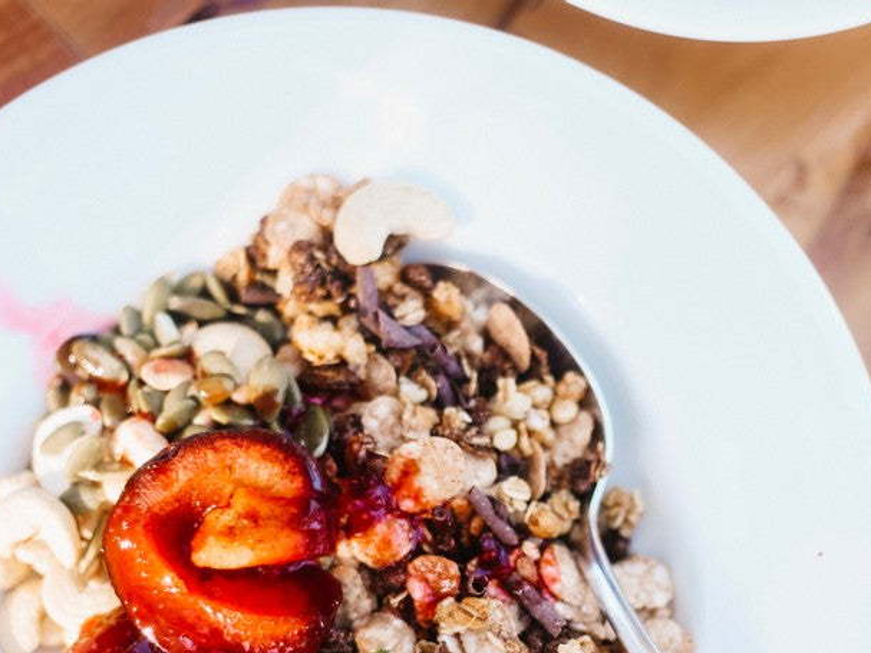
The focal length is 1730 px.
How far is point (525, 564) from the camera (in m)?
0.368
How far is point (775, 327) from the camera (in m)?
0.367
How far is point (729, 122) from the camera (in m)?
0.412
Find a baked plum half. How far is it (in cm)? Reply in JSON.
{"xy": [227, 556], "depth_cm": 35.1}
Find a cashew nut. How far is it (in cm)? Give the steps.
Position in the image: (388, 218)
Endpoints: (332, 233), (446, 204)
Size in pixels = sqrt((446 - 332)**2 + (233 - 204)**2) = 118 px
True size ~ 2.5 cm
Depth = focal length * true size / size in pixels = 1730 * 2.5 / 118 = 36.7 cm
